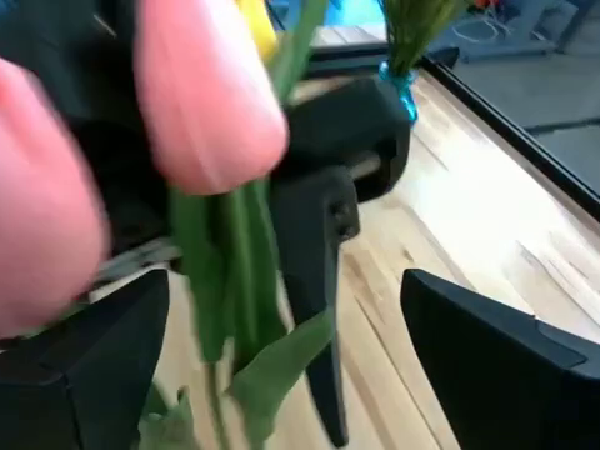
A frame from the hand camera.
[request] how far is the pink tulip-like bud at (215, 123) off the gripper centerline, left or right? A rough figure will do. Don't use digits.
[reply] left by two centimetres
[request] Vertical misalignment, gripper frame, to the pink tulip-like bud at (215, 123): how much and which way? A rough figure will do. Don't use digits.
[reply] up by five centimetres
